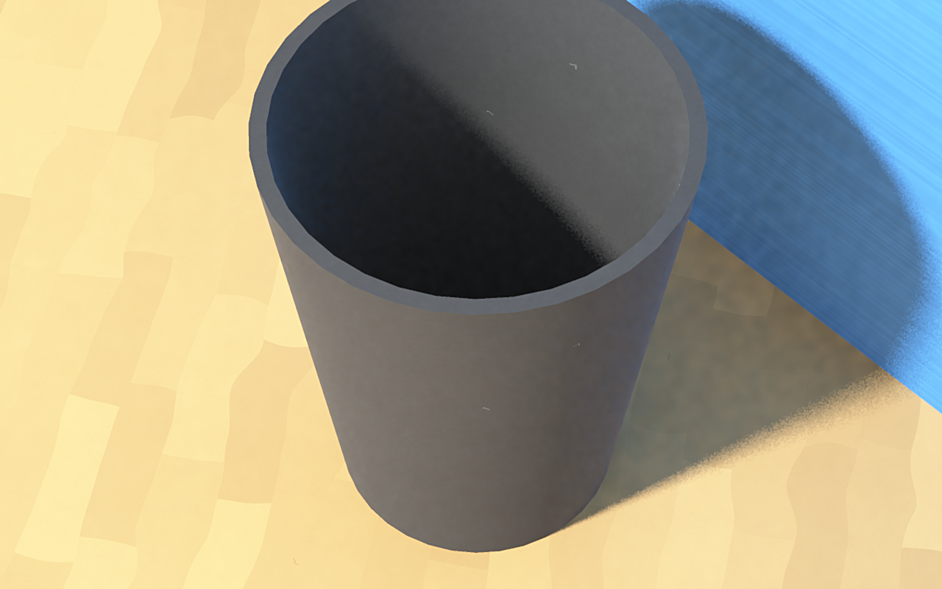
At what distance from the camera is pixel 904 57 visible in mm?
433

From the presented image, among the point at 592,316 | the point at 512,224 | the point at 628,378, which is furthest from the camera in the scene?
the point at 512,224

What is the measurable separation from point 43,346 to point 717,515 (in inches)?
5.52

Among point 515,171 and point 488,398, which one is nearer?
point 488,398

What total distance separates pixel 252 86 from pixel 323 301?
0.474 feet

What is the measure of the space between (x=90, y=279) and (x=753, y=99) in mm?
142

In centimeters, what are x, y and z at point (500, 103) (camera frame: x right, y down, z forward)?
(0.5, -3.5, 45.6)

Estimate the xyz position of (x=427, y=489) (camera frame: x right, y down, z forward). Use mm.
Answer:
(-8, 36, 453)

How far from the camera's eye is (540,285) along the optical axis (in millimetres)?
488

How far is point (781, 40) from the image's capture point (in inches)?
18.00

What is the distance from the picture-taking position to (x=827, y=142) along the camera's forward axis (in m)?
0.466

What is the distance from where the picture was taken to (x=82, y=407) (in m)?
0.494

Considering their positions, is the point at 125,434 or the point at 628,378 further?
the point at 125,434

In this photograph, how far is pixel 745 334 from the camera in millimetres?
504

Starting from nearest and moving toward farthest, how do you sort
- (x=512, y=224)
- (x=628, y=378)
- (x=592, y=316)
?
(x=592, y=316), (x=628, y=378), (x=512, y=224)

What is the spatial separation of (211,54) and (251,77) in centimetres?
1.1

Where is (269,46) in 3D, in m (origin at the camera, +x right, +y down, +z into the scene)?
(-0.045, -0.055, 0.549)

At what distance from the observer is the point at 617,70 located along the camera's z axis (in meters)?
0.436

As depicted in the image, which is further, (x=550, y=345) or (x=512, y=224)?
(x=512, y=224)

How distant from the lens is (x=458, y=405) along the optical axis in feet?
1.375

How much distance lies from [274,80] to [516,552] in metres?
0.111

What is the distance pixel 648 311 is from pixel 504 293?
7.5 cm

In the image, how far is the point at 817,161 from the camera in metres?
0.472
